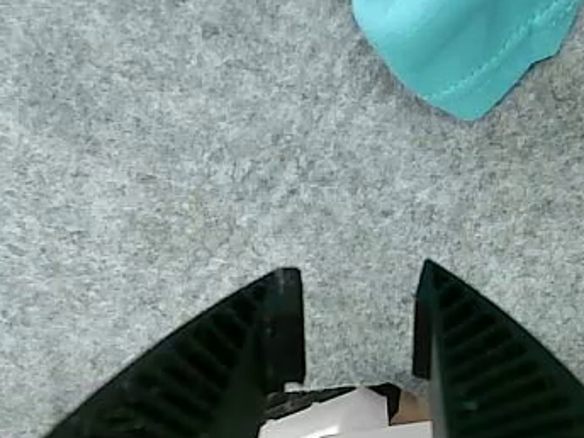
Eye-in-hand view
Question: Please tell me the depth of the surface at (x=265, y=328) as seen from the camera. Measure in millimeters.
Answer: 122mm.

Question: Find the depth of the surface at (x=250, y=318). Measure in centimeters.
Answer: Its depth is about 12cm.

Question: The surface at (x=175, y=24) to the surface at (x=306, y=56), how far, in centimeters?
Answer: 3cm or so.

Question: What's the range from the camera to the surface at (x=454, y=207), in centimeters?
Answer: Approximately 22cm.

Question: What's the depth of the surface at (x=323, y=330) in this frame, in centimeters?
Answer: Estimated at 24cm.

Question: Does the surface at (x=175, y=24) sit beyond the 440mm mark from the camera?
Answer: no

